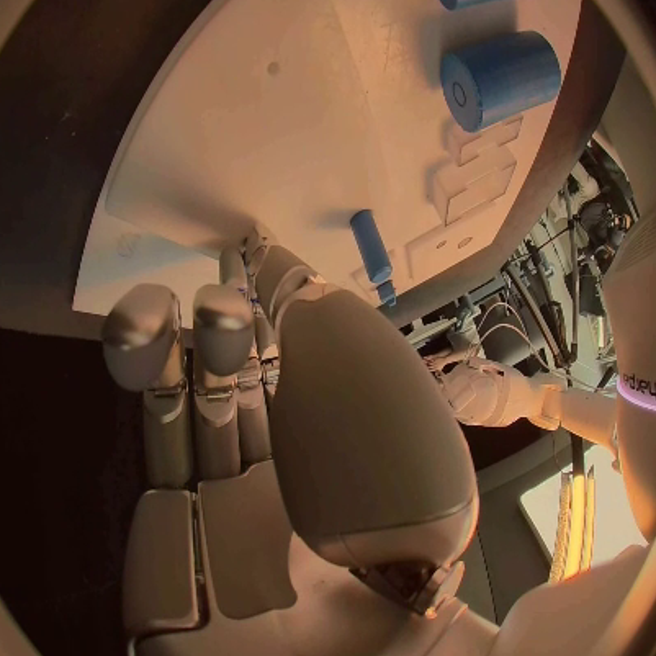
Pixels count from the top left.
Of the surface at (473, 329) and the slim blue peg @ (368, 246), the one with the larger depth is the surface at (473, 329).
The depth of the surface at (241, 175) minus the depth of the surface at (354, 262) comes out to -12.3 cm.
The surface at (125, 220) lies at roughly 7.8 cm from the camera.
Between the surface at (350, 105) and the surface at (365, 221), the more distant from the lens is the surface at (365, 221).
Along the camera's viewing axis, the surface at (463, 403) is 35.3 cm out.
